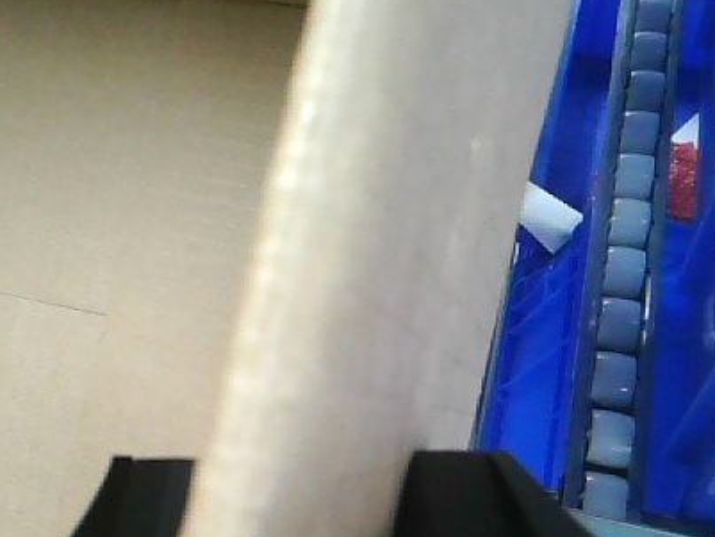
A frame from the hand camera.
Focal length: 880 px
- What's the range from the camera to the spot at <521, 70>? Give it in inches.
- approx. 5.6 inches
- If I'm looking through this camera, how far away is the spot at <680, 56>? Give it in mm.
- approx. 614 millimetres
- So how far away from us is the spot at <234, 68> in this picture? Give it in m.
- approx. 0.338 metres
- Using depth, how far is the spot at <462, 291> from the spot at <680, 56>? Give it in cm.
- approx. 54.7 centimetres
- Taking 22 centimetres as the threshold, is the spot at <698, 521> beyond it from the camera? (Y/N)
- Y
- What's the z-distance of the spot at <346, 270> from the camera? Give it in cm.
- approx. 7.4 centimetres
